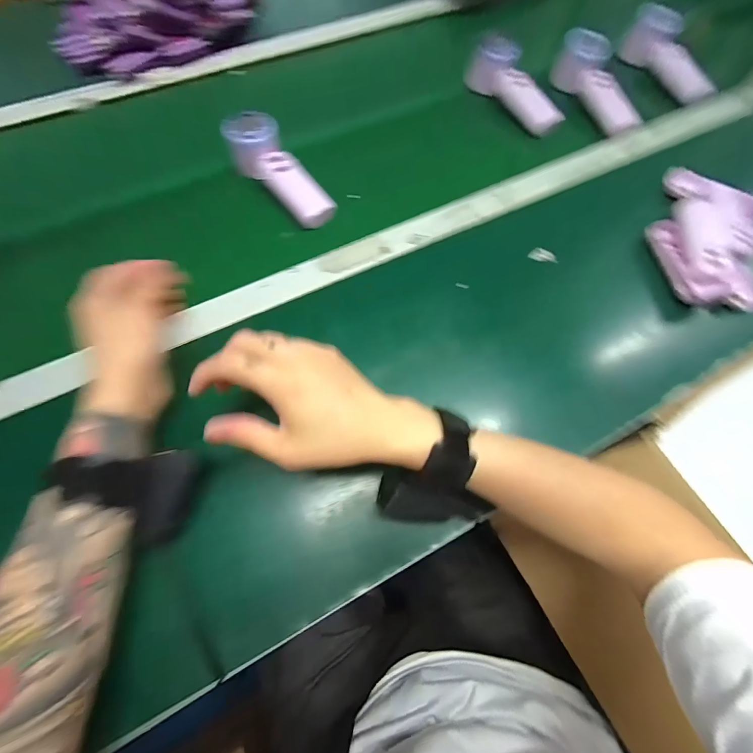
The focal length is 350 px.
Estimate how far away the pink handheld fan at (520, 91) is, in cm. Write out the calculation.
Edges: (473, 52), (564, 119)
Physical size ≈ 17.0 cm
Size in pixels = sqrt((564 - 473)^2 + (119 - 52)^2) = 113 px
Depth = focal length * physical size / size in pixels = 350 * 17.0 / 113 = 52.7 cm
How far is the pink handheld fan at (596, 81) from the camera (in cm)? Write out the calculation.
Edges: (569, 30), (611, 136)
Physical size ≈ 17.3 cm
Size in pixels = sqrt((611 - 569)^2 + (136 - 30)^2) = 114 px
Depth = focal length * physical size / size in pixels = 350 * 17.3 / 114 = 53.1 cm
